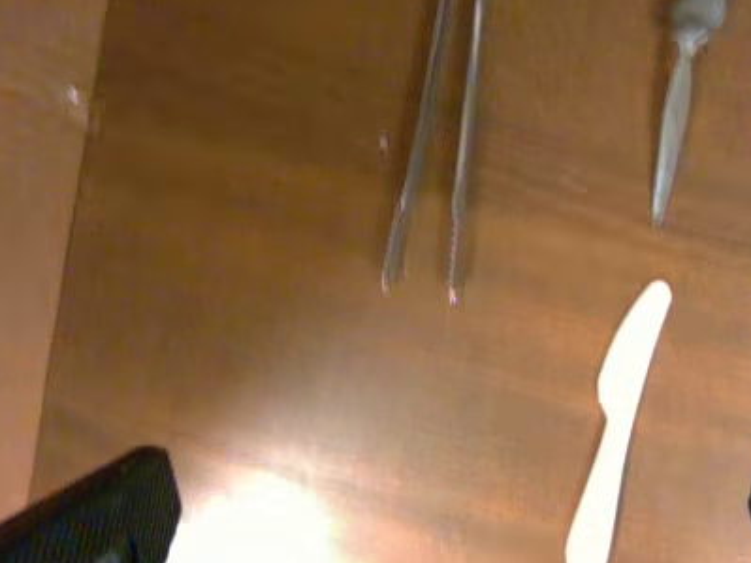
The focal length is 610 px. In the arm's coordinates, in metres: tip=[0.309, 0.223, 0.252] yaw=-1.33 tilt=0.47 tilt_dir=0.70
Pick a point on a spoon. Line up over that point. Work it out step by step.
Spoon: pixel (699, 8)
Where the gripper would land: (567, 305)
Gap right in the image ≈ 0.069 m
Gap up in the image ≈ 0.162 m
Image right, in the arm's axes = (cos(yaw), sin(yaw)) = (cos(-1.33), sin(-1.33)) = (0.238, -0.971)
Image up, in the arm's axes = (-sin(yaw), cos(yaw)) = (0.971, 0.238)
Move = gap right * image right + gap up * image up = 0.069 * (0.238, -0.971) + 0.162 * (0.971, 0.238) = (0.174, -0.028) m
Target = tip + move = (0.309, 0.223) + (0.174, -0.028) = (0.483, 0.195) m
Distance to move = sqrt(0.174^2 + (-0.028)^2) = 0.176 m
Lined up before moving (within 0.02 m)? 0.176 >= 0.02, so no
